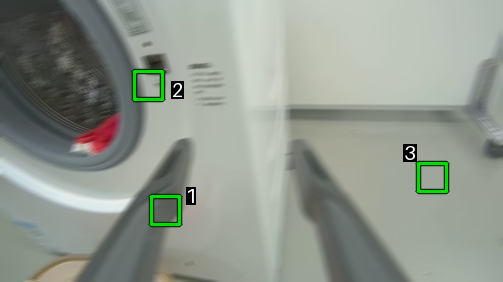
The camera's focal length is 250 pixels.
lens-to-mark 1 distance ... 0.08 meters
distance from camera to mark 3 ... 0.74 meters
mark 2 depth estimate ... 0.29 meters
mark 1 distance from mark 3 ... 0.86 meters
